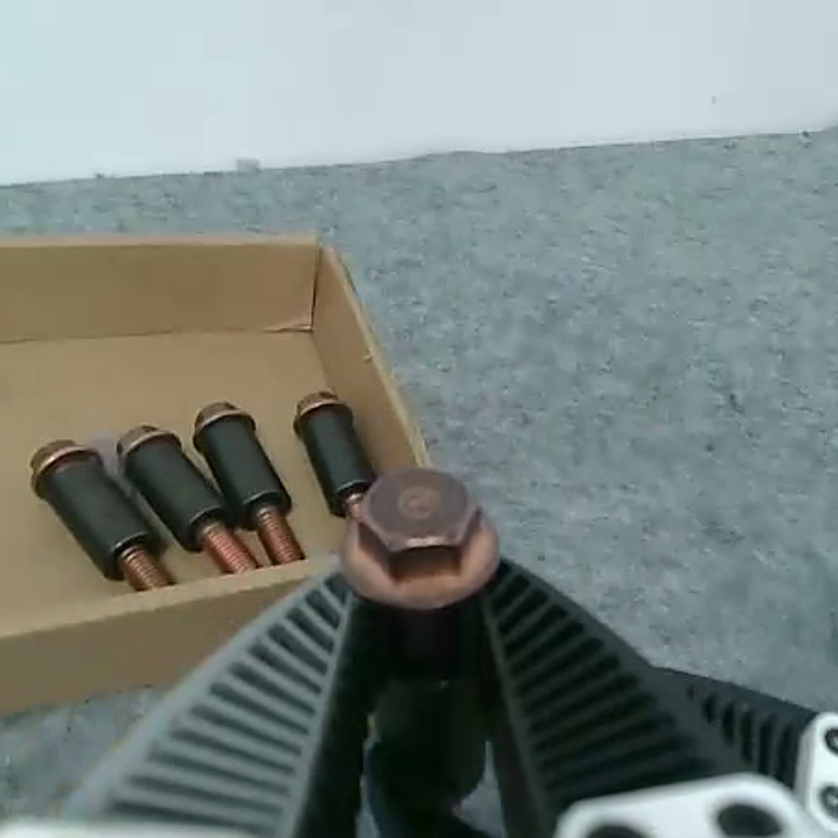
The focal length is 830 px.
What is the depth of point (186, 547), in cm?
28.3
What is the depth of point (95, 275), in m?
0.326
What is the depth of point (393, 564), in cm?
11.4
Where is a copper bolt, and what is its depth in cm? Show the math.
Location: (421, 534)
Edge pixels: (357, 588), (472, 501)
Apparent size = √((472 − 357)² + (588 − 501)²) = 144 px
True size ≈ 2.0 cm
Depth = focal length × true size ÷ apparent size = 830 × 2.0 ÷ 144 = 11.5 cm
